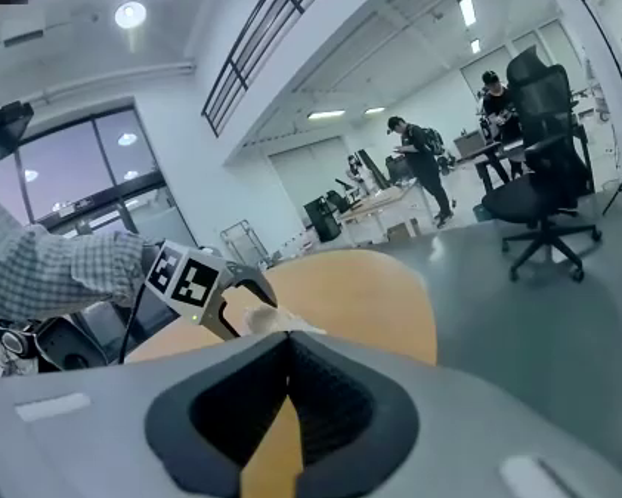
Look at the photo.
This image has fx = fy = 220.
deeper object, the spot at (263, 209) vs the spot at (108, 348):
the spot at (263, 209)
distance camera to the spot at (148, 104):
9.7 feet
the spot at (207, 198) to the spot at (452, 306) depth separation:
8.2 feet
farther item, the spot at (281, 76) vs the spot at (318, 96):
the spot at (318, 96)
